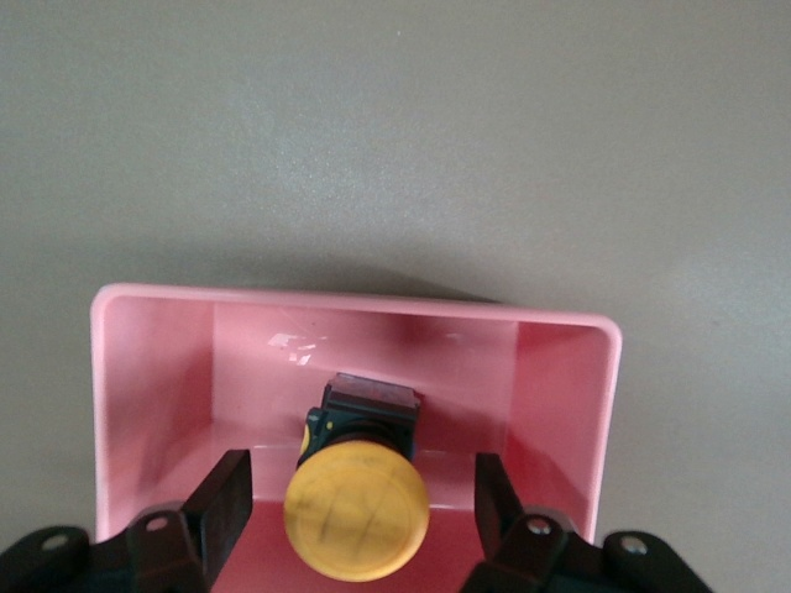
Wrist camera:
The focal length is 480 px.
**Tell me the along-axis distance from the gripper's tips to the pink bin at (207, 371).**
3.2 centimetres

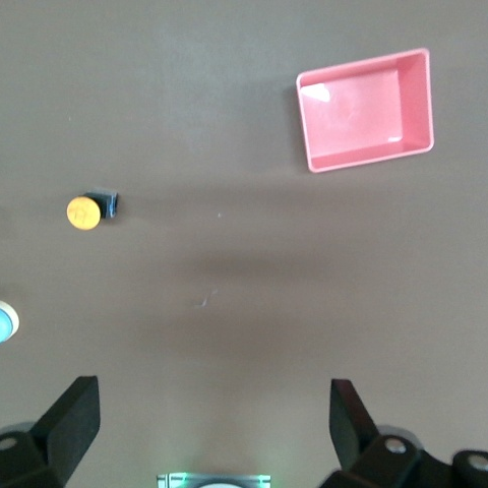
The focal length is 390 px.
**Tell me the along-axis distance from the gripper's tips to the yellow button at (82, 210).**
30.5 centimetres

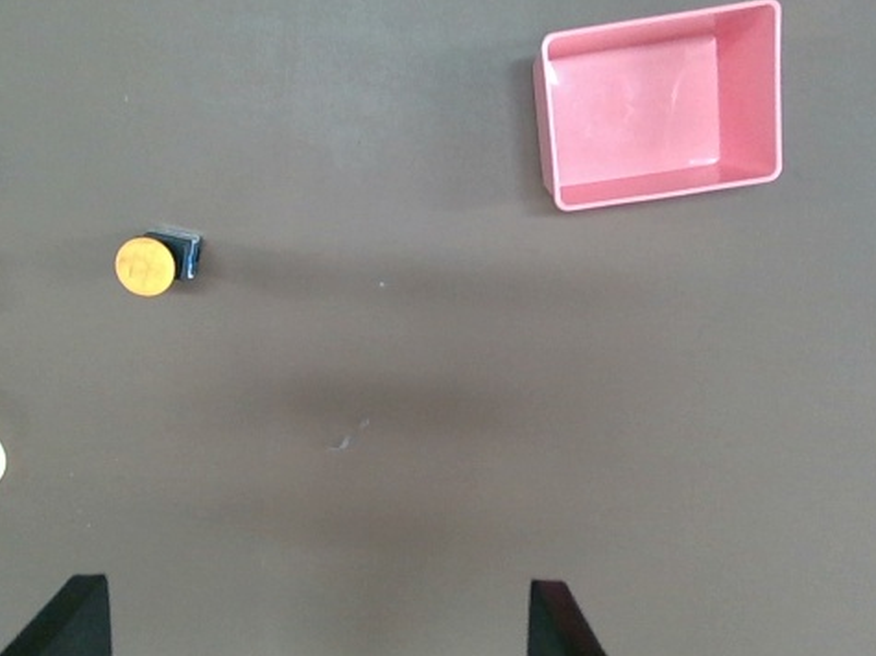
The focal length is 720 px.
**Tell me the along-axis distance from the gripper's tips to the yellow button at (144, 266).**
31.0 centimetres

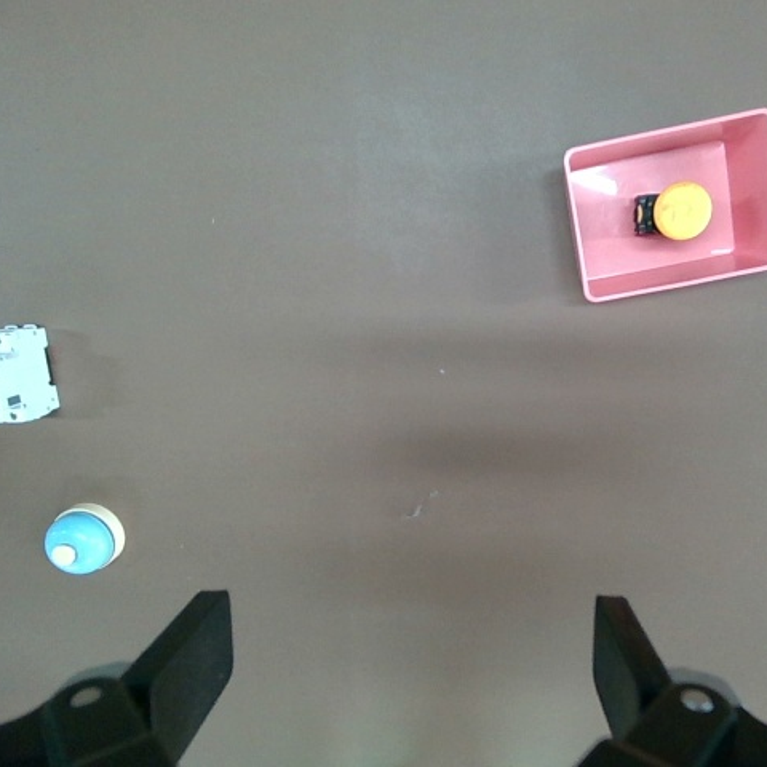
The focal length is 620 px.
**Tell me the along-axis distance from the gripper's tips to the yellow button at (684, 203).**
27.5 centimetres

